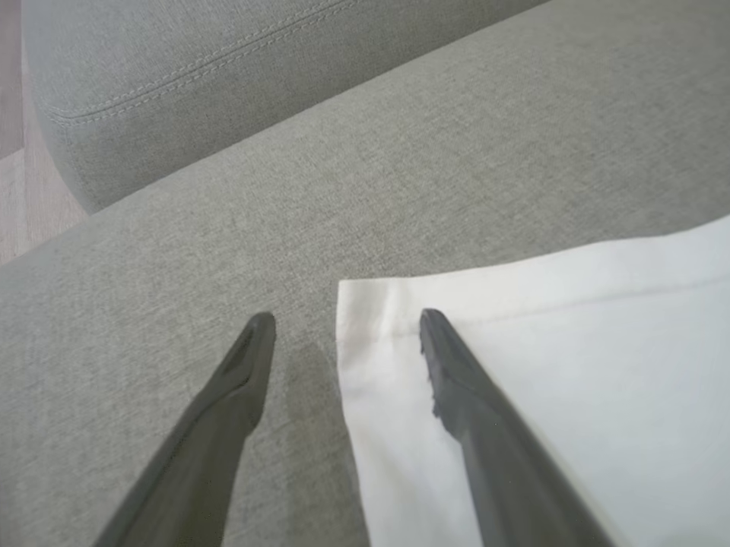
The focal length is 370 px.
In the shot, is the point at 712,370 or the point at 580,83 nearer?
the point at 712,370

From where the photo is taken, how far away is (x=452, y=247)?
117mm

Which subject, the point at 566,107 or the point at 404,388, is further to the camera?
the point at 566,107

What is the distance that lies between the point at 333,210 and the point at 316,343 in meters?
0.050

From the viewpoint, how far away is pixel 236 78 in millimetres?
263

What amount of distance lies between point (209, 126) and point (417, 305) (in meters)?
0.239

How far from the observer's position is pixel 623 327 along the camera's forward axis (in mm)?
95

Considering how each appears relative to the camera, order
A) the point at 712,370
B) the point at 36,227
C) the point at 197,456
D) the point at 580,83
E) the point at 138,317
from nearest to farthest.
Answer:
the point at 197,456 → the point at 712,370 → the point at 138,317 → the point at 580,83 → the point at 36,227

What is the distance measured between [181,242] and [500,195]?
0.116 meters

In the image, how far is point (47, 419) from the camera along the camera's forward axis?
0.355 feet

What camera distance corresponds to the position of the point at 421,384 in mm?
95

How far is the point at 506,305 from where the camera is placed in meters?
0.103

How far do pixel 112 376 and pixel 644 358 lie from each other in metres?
0.151

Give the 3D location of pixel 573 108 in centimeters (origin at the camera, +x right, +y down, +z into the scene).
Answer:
(7.6, -6.0, 13.9)

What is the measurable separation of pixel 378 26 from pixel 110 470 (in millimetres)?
315

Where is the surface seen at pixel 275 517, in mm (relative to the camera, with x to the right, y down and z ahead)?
(-22, 60, 87)

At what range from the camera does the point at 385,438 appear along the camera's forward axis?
90mm

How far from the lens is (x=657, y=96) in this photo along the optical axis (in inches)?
5.35

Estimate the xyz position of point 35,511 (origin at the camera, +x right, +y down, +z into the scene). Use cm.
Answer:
(-9.5, 6.9, 9.5)

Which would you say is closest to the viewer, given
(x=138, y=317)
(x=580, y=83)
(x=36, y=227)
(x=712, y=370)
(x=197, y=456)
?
(x=197, y=456)

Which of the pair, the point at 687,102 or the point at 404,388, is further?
the point at 687,102

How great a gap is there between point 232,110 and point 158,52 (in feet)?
0.197

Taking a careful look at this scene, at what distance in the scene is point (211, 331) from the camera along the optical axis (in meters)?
0.115
